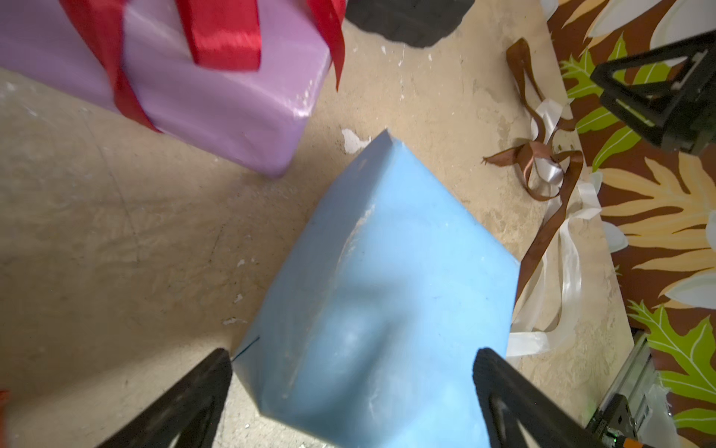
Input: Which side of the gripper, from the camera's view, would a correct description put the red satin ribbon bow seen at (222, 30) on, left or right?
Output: left
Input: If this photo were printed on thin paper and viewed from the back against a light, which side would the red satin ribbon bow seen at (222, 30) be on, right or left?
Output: right
